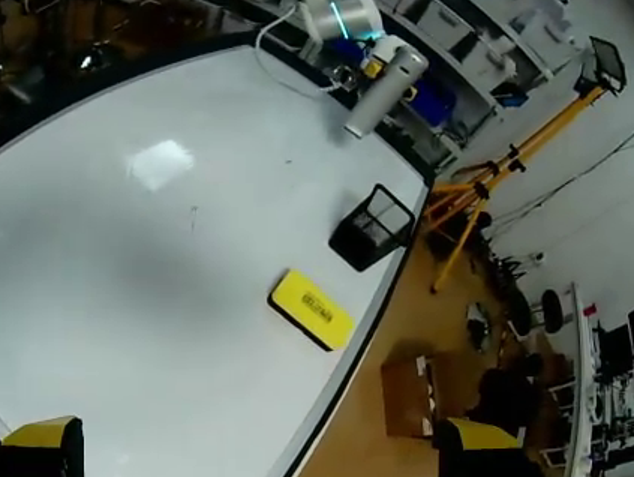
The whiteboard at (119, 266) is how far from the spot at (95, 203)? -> Approximately 0.097 m
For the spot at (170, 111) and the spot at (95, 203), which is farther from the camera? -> The spot at (170, 111)
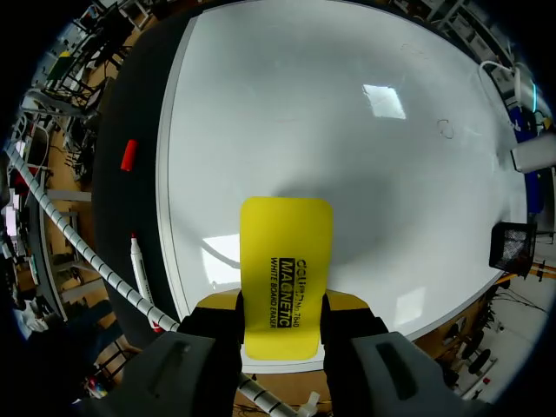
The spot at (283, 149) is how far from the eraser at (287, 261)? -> Approximately 0.104 m
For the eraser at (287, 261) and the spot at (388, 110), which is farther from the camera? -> The spot at (388, 110)
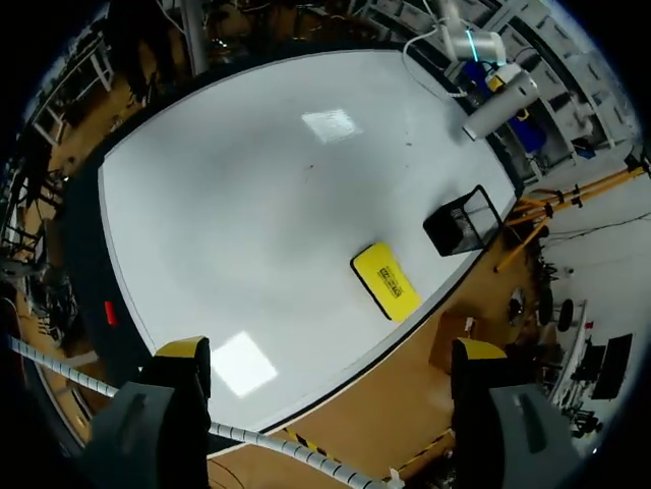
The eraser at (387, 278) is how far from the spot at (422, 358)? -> Approximately 1.162 m
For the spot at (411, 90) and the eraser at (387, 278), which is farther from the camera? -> The spot at (411, 90)
